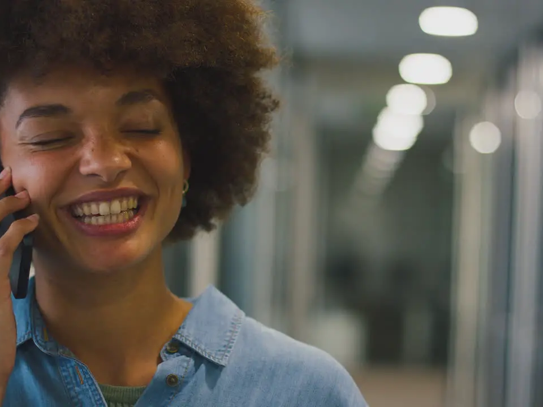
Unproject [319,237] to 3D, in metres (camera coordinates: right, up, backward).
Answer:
(0.73, -0.51, -11.35)

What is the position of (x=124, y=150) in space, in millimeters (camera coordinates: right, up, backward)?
(-222, 80, -1133)

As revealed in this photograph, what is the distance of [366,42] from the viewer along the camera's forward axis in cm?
542

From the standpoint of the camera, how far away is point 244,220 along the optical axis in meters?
4.26

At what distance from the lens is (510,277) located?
5.21 metres

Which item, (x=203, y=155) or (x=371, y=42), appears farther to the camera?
(x=371, y=42)

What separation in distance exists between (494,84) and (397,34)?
125 centimetres

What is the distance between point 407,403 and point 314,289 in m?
2.07

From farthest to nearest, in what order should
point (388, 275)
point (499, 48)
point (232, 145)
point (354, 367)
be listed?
point (388, 275), point (354, 367), point (499, 48), point (232, 145)

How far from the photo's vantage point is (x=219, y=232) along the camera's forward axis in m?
3.69

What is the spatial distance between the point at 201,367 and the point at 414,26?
3969 millimetres

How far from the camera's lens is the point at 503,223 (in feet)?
18.6

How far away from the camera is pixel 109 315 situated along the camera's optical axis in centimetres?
123

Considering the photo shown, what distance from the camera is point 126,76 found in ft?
3.81

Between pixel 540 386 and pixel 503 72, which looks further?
pixel 503 72

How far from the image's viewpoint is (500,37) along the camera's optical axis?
4.99m

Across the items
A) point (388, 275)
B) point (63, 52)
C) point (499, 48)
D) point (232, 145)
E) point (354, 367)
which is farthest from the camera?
point (388, 275)

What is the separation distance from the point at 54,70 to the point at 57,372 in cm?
46

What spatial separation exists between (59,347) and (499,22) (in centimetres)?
411

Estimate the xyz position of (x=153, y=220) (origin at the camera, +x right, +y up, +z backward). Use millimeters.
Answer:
(-185, -27, -1179)

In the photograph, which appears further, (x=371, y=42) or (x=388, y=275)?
(x=388, y=275)

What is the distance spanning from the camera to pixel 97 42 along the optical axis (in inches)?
43.9

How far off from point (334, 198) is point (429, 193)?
1639mm
